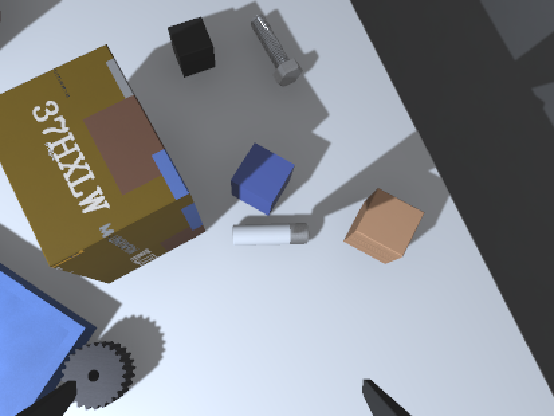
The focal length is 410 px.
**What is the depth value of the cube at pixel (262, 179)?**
Roughly 0.259 meters.

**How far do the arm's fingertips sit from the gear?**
roughly 0.114 meters

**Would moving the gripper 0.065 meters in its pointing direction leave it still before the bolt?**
yep

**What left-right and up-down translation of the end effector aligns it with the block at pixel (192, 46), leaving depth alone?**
Translate 0.027 meters left and 0.179 meters up.

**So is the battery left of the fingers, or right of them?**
Hmm, right.

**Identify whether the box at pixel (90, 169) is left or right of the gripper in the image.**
The box at pixel (90, 169)? left.

